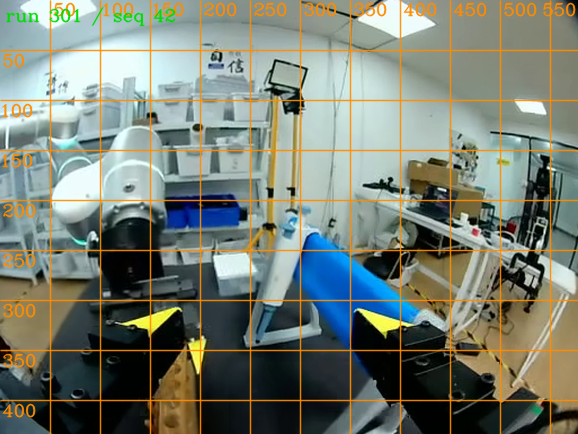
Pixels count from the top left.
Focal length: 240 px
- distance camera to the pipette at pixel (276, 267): 0.30 metres
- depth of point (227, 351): 0.40 metres
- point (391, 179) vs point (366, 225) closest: point (391, 179)
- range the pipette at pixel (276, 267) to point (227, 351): 0.24 metres
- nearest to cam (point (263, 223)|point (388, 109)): point (263, 223)
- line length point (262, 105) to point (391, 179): 1.45 metres
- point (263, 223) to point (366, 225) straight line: 1.60 metres
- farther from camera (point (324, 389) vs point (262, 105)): point (262, 105)
